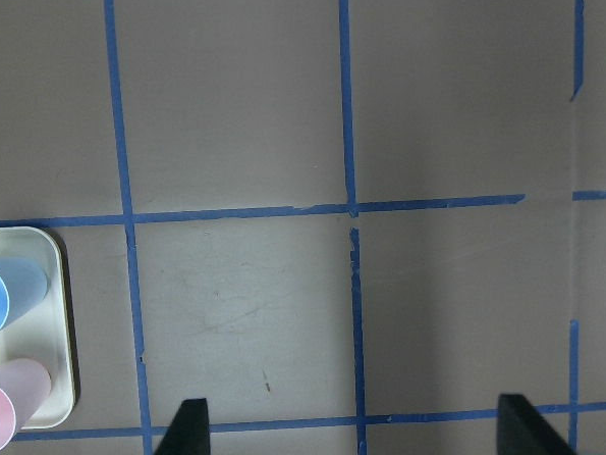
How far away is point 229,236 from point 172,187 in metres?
0.078

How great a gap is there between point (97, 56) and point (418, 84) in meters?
0.325

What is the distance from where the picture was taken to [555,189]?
49.7 centimetres

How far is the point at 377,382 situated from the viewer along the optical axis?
1.723 ft

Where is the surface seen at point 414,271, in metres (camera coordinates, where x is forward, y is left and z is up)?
(0.510, -0.120, -0.048)

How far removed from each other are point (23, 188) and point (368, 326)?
39.1cm

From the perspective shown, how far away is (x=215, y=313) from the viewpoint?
1.700 ft

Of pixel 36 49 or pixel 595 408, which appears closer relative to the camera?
pixel 36 49

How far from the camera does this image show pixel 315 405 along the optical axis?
0.529m

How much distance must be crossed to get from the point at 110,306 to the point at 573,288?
1.654ft

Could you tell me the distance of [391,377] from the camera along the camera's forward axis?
0.525 metres

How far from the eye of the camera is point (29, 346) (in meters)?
0.521

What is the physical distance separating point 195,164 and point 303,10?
0.189m

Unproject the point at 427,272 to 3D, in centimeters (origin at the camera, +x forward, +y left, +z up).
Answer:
(51.0, -13.4, -4.9)

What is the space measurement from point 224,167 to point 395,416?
0.333 meters

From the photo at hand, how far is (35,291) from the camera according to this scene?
487 millimetres

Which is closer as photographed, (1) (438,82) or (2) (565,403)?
(1) (438,82)

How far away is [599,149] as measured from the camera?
49.2 cm

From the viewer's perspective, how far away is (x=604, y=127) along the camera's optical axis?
48.9cm

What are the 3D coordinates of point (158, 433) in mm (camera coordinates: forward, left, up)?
(536, 162, -230)

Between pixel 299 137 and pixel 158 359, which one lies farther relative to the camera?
pixel 158 359
